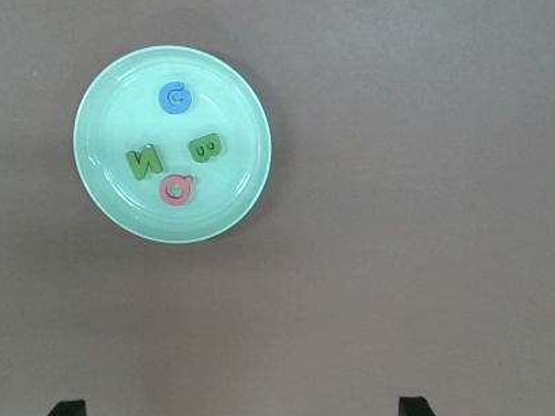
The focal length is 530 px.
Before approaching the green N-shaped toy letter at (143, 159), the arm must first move one hundred twenty-five millimetres left and seventy-three millimetres up.
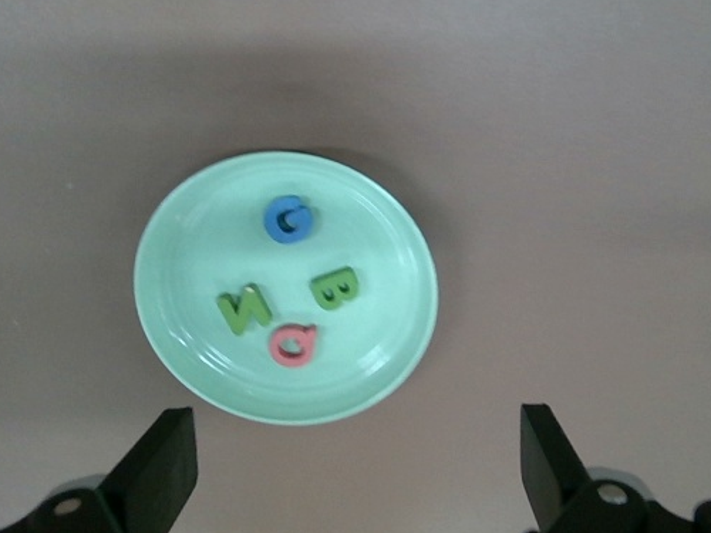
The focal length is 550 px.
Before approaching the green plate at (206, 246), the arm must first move one hundred fourteen millimetres left and thirteen millimetres up.
